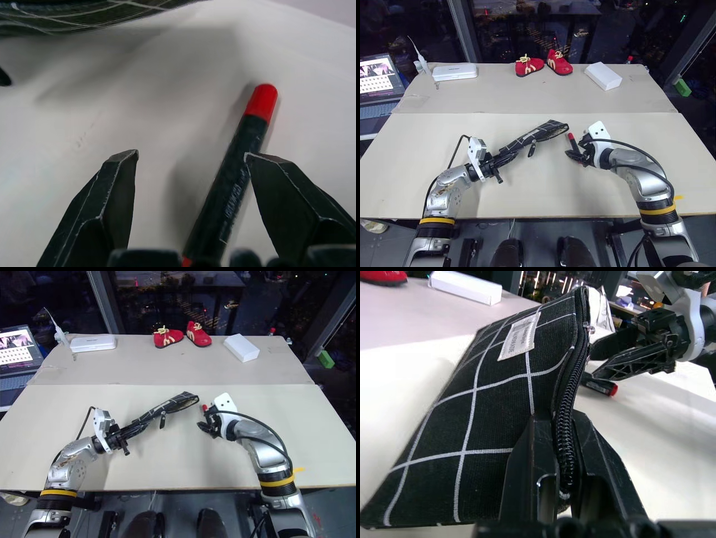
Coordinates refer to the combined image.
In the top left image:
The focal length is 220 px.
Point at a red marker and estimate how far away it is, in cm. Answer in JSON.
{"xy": [233, 183], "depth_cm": 12.4}
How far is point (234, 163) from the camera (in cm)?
13.1
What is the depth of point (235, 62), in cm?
19.0
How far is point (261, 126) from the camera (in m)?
0.14
